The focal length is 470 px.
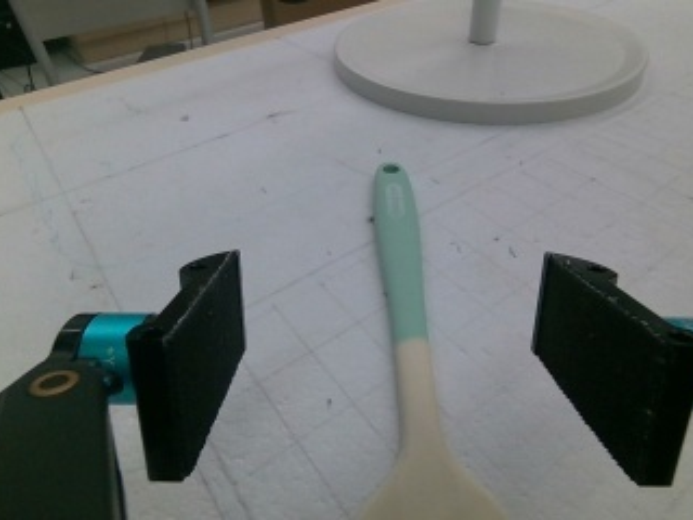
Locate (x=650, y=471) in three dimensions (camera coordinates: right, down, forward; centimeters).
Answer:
(4.6, 3.2, 7.0)

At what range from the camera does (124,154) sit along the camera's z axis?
256 millimetres

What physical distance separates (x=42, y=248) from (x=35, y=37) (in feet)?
5.79

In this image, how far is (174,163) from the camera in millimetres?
247

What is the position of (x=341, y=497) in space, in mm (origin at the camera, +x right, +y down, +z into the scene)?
(-1, 61, 121)

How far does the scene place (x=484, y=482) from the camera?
12.2 cm

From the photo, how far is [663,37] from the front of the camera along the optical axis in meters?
0.35

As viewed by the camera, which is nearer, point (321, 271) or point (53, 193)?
point (321, 271)

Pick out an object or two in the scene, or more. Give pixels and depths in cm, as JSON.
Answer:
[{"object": "spoon", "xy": [401, 326], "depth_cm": 15.8}]

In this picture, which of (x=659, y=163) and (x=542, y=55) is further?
(x=542, y=55)

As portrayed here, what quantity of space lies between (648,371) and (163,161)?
240 mm

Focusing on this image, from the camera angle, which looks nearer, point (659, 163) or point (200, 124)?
point (659, 163)

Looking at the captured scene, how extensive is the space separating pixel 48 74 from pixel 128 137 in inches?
67.34

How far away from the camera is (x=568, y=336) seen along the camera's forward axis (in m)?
0.09

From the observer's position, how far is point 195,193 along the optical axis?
0.739ft

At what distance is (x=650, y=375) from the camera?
6.8cm

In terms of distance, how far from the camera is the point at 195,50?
1.323ft

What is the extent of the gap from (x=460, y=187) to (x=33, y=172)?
0.733ft
